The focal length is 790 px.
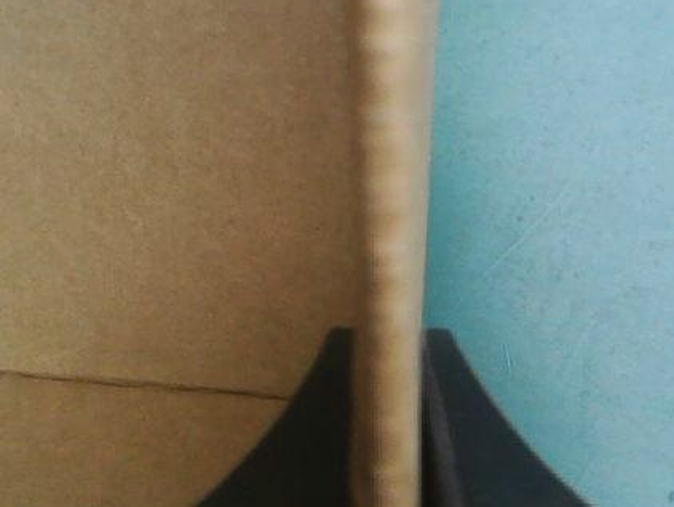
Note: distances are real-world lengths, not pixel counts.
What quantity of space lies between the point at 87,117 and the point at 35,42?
0.73 inches

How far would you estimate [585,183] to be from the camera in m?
0.316

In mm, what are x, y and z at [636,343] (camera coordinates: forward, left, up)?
(305, -116, -34)

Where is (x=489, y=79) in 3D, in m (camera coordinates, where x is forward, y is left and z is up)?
(0.329, -0.065, 0.074)

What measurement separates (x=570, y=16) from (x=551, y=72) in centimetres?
2.7

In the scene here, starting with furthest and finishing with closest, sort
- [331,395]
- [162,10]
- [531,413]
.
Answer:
1. [531,413]
2. [162,10]
3. [331,395]

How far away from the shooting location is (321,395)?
99 millimetres

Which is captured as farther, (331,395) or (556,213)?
(556,213)

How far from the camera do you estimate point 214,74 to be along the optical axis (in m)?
0.167

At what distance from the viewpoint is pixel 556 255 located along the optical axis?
31.4 cm

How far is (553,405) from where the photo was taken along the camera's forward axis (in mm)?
307

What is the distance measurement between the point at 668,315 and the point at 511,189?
7.7cm

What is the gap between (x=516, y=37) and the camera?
329mm

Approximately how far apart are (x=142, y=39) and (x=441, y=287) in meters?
0.185

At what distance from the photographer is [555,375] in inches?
12.14

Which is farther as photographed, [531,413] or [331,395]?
[531,413]

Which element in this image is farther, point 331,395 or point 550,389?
point 550,389

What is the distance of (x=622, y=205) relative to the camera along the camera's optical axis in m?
0.313

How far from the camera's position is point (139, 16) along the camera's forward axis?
0.536 feet

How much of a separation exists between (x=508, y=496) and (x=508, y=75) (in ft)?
0.901

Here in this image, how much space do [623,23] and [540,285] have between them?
0.386 ft

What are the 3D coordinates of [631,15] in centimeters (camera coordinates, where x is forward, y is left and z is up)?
(32.2, -12.5, 10.1)

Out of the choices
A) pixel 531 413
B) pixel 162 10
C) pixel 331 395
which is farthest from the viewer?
pixel 531 413
